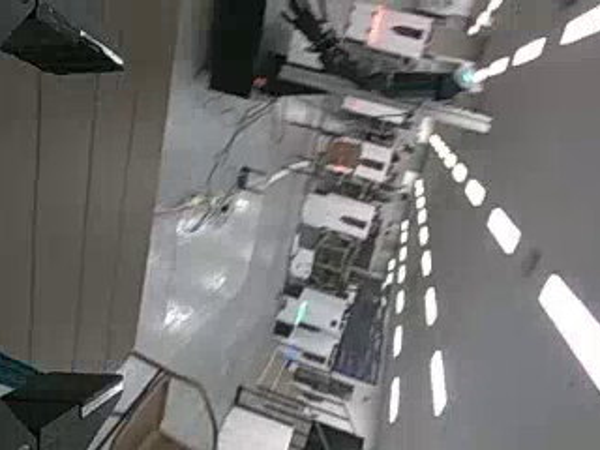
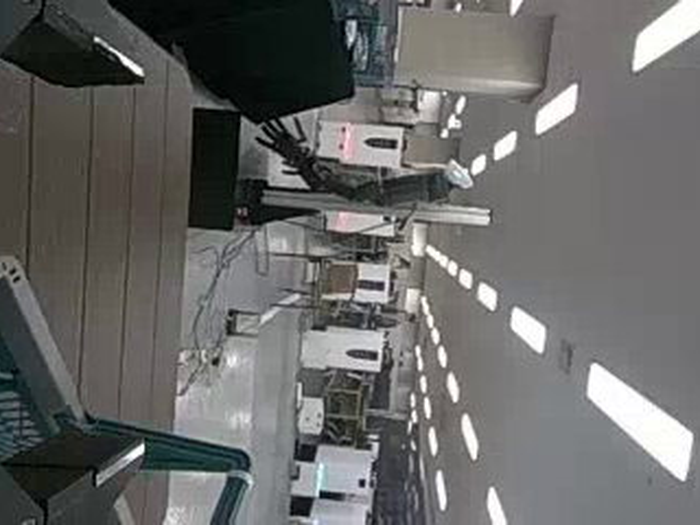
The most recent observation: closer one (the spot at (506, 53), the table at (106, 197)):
table at (106, 197)
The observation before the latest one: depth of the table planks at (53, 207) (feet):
1.8
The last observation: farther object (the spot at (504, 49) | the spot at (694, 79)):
spot at (504, 49)
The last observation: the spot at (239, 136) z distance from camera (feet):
7.4
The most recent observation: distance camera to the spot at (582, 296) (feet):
11.5
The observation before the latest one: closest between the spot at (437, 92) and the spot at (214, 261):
spot at (437, 92)
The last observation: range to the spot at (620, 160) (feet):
10.5
